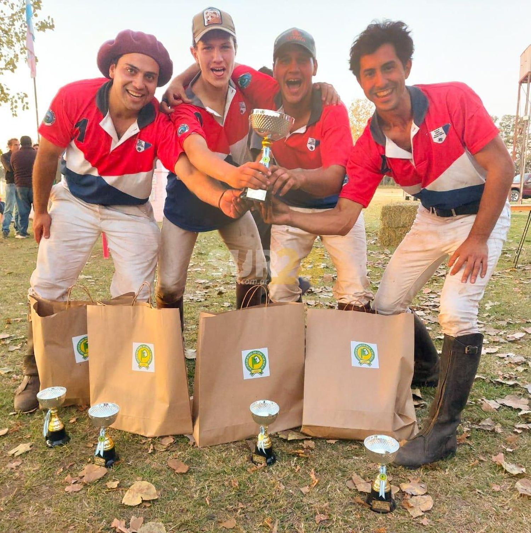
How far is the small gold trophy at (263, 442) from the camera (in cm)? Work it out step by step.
Edges: (264, 399), (264, 465)
Real size ≈ 34.4 cm
Size in pixels = 465 - 399 = 66 px
Focal length ≈ 430 px
Distance from the camera = focal length × real size / size in pixels = 430 × 34.4 / 66 = 224.1 cm
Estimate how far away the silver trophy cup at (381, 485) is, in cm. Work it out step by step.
Edges: (381, 434), (381, 513)
Real size ≈ 35.5 cm
Size in pixels = 513 - 434 = 79 px
Distance from the camera = focal length × real size / size in pixels = 430 × 35.5 / 79 = 193.2 cm
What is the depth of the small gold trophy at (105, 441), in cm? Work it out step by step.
Edges: (103, 402), (103, 466)
Real size ≈ 33.0 cm
Size in pixels = 466 - 402 = 64 px
Distance from the camera = focal length × real size / size in pixels = 430 × 33.0 / 64 = 221.7 cm
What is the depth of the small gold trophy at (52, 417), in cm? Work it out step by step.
Edges: (51, 387), (55, 446)
Real size ≈ 33.5 cm
Size in pixels = √((55 - 51)² + (446 - 387)²) = 59 px
Distance from the camera = focal length × real size / size in pixels = 430 × 33.5 / 59 = 244.2 cm
